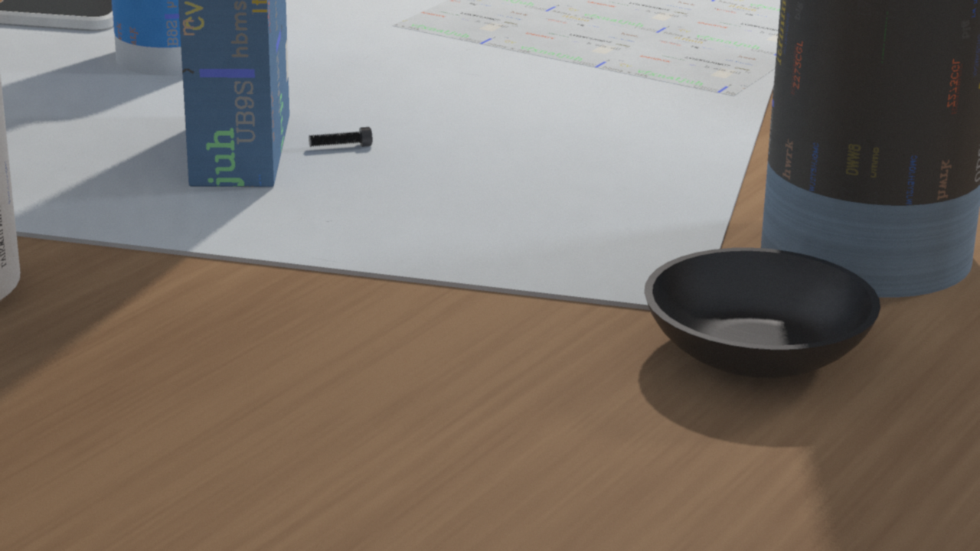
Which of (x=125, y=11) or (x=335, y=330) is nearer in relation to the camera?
(x=335, y=330)

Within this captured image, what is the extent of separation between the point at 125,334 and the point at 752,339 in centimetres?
23.8

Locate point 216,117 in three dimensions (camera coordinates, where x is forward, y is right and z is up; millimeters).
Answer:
(847, -121, 70)

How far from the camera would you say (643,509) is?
24.60 inches

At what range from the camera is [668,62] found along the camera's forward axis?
1027 mm

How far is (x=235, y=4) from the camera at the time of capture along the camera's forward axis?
0.825 metres

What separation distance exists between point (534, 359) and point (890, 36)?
0.595 ft

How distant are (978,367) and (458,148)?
29.1 cm

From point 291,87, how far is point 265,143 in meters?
0.136

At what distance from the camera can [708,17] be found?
3.607 feet

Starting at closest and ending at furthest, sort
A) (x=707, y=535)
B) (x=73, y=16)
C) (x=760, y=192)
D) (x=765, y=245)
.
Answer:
(x=707, y=535) < (x=765, y=245) < (x=760, y=192) < (x=73, y=16)

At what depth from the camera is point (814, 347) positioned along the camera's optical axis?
0.679 meters

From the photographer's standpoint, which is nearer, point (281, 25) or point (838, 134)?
point (838, 134)

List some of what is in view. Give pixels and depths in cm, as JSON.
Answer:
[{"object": "bolt", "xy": [343, 138], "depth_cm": 90.3}]

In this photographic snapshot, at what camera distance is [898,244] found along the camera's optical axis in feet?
2.501

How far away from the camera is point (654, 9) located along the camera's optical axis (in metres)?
1.113

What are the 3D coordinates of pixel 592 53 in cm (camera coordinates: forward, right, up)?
(103.9, 5.5, 12.0)

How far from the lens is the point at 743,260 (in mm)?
754
